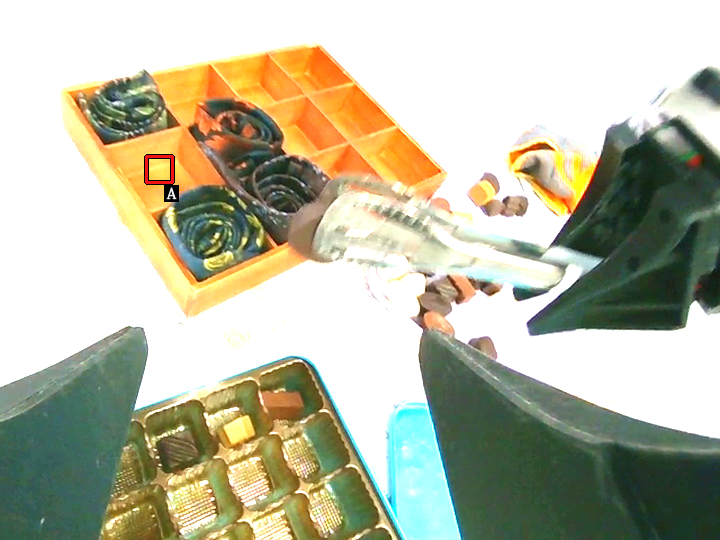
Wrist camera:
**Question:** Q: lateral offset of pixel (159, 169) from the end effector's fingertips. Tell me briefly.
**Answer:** 5.3 inches left to line up with pixel (159, 169).

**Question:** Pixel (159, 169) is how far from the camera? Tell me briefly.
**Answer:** The camera is 19.8 inches from pixel (159, 169).

